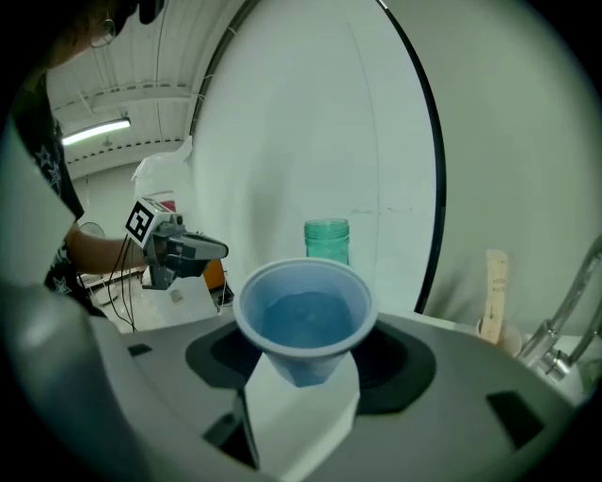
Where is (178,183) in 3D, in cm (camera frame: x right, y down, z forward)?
(-203.5, -90.3, 174.4)

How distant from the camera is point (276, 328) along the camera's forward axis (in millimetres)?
113

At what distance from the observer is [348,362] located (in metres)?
0.200

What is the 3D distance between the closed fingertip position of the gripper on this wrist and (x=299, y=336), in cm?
4.0

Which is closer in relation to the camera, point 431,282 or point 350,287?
point 350,287

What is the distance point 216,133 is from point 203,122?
804 mm

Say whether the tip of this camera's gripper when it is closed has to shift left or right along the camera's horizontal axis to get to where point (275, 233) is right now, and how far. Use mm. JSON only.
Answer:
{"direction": "left", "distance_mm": 103}

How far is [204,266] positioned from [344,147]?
0.379 meters

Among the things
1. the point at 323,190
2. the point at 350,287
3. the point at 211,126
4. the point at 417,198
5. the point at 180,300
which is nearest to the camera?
the point at 350,287

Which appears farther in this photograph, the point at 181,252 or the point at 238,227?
the point at 238,227

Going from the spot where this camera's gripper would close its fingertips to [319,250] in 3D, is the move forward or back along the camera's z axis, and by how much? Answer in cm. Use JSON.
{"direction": "forward", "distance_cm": 8.5}

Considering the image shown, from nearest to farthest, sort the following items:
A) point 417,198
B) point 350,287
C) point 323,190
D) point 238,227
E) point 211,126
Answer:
point 350,287 → point 417,198 → point 323,190 → point 238,227 → point 211,126

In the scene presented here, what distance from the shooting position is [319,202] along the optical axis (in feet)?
1.127

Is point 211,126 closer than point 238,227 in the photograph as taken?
No

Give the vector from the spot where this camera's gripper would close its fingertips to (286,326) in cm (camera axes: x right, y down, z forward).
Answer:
(-1.0, 2.6, 1.0)

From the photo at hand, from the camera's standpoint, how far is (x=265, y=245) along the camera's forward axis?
23.46 inches

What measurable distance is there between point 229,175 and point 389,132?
32.62 inches

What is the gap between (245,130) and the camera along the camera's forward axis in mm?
516

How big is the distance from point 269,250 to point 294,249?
172 millimetres

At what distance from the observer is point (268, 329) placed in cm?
10.8

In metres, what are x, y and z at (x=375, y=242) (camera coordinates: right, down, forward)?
(0.141, 0.006, 0.266)

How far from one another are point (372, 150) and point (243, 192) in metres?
0.606

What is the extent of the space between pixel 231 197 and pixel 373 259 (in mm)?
823

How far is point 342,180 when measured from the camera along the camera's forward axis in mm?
284

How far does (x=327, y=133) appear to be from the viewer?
10.82 inches

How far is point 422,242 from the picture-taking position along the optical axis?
0.200 meters

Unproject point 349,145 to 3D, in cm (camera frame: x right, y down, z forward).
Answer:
(9.0, -19.1, 25.1)
